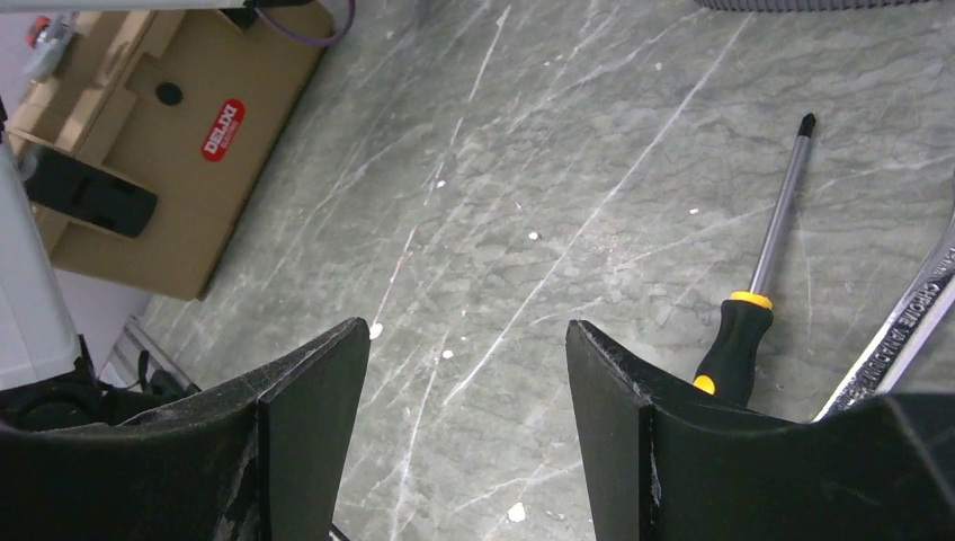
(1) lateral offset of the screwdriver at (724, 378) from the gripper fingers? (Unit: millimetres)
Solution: 103 right
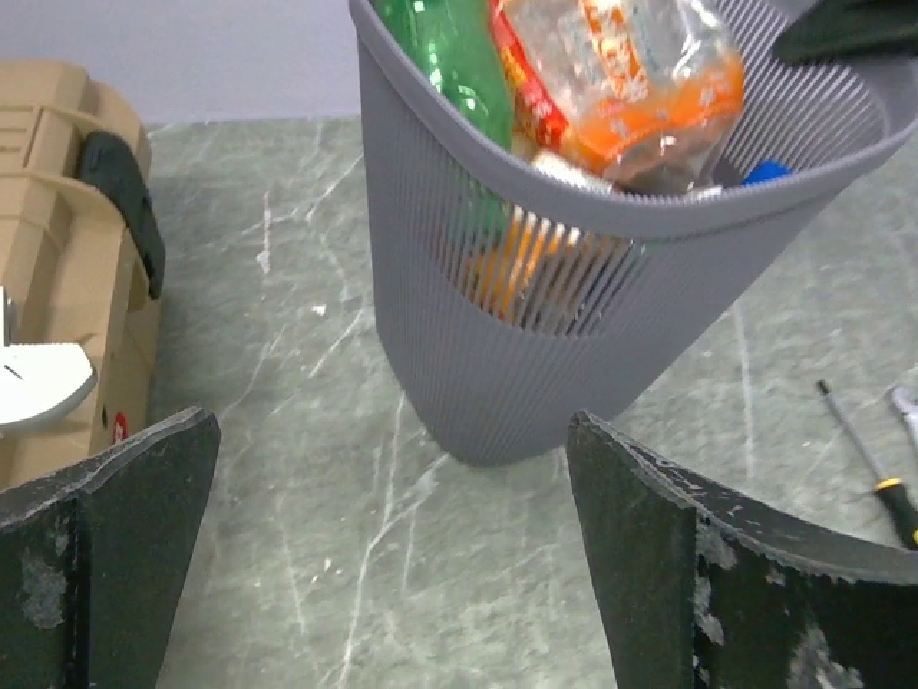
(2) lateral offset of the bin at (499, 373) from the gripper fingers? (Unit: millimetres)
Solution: 52 right
